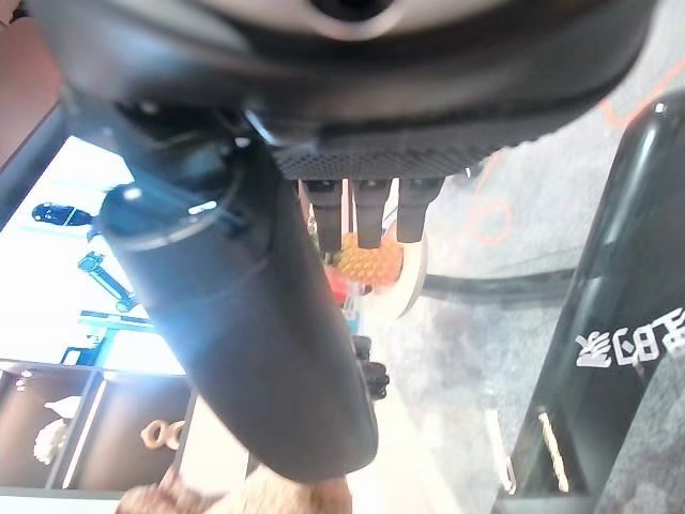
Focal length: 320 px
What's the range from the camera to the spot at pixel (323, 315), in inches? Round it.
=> 3 inches.
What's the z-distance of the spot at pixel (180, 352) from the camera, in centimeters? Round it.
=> 6 centimeters.
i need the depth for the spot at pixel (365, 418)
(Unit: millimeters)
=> 97 millimeters.
